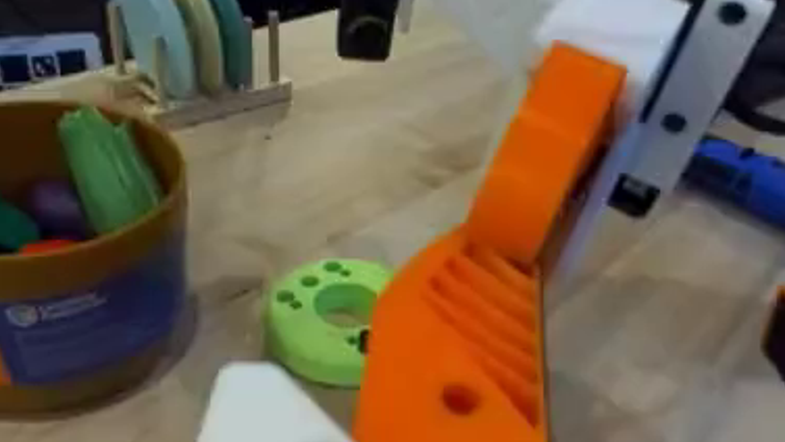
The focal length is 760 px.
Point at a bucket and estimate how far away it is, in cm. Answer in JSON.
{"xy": [36, 328], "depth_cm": 30.9}
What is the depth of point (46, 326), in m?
0.310
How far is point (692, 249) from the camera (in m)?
0.537
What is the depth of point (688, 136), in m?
0.244
